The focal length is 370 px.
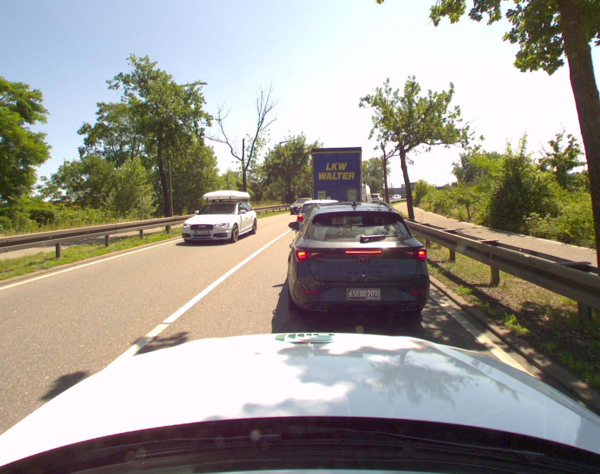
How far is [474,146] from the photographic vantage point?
51.0 ft

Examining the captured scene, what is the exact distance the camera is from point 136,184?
81.8 feet

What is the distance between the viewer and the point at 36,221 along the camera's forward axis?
2079 centimetres

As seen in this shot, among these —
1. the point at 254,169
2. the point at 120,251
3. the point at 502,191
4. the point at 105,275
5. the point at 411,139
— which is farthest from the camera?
the point at 254,169

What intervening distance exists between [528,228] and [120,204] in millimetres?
24308

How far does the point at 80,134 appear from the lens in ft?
126

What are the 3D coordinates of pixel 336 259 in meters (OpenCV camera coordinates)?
(0.39, 0.23, 4.09)

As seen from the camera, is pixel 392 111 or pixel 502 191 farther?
pixel 392 111

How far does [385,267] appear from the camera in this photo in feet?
13.3

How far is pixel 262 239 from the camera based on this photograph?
13492 millimetres

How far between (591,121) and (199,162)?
2850 cm

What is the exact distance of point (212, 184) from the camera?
29.7 metres

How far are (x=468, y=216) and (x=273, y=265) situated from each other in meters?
12.3

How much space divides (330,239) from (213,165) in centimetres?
2799

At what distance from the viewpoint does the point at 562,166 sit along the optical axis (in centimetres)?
1666

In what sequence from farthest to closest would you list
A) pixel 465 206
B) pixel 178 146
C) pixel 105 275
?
pixel 465 206
pixel 178 146
pixel 105 275

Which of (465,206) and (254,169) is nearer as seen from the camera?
(465,206)

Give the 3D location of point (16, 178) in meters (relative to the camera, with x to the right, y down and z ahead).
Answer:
(-15.86, -3.26, 20.16)

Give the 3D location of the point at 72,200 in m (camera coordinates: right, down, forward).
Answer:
(-19.58, -3.13, 31.26)

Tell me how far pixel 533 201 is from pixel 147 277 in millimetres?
12531

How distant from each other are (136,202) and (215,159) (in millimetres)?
8937

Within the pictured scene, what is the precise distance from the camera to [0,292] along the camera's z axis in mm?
6150
